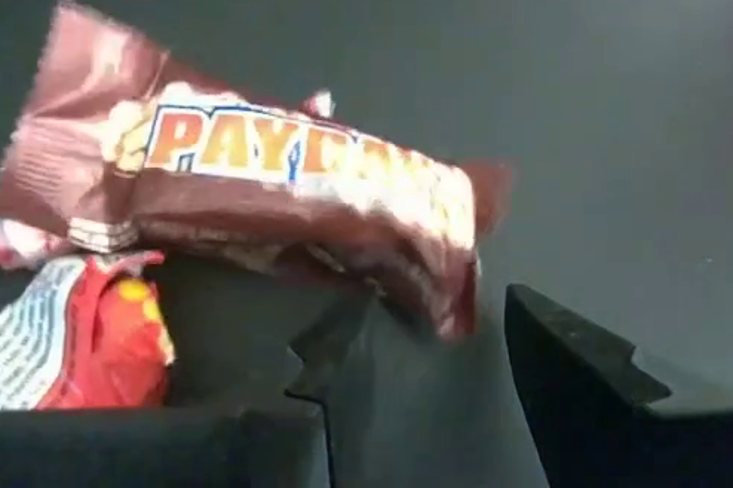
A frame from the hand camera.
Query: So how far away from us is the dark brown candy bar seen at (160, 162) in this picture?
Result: around 8.8 centimetres
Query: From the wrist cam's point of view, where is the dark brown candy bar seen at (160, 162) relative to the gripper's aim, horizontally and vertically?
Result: 5.4 centimetres left and 3.5 centimetres up
